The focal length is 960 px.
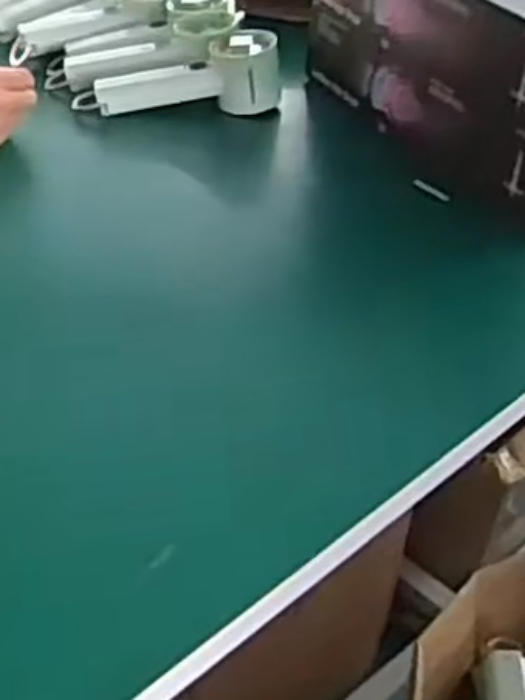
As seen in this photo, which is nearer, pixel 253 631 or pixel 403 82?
pixel 253 631

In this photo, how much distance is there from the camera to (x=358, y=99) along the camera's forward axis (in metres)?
0.89

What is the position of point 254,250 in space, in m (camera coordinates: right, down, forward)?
(-0.008, -0.101, 0.957)

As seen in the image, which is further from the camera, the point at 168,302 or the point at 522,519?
the point at 522,519

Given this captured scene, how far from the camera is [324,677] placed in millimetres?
1115

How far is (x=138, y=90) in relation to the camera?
88.1cm

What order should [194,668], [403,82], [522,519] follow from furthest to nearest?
[522,519]
[403,82]
[194,668]

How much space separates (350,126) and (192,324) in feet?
0.83

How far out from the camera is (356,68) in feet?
2.90

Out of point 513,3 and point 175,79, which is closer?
point 513,3

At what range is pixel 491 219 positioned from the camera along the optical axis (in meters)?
0.77

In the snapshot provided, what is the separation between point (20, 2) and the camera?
3.405 feet

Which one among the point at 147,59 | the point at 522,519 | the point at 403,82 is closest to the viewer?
the point at 403,82

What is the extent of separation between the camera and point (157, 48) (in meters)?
0.92

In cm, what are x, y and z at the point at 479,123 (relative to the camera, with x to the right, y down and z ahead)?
(17.1, -17.9, 75.1)

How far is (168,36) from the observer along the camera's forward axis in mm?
925

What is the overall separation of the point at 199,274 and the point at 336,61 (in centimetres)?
25.0

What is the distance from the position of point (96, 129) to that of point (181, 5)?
169mm

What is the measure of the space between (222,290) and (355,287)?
0.15 meters

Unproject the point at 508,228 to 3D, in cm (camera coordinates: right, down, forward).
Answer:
(19.4, -9.7, 75.8)

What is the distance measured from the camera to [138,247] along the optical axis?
0.95 meters

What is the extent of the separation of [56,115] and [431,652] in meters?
0.64

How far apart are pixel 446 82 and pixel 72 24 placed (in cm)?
42.3
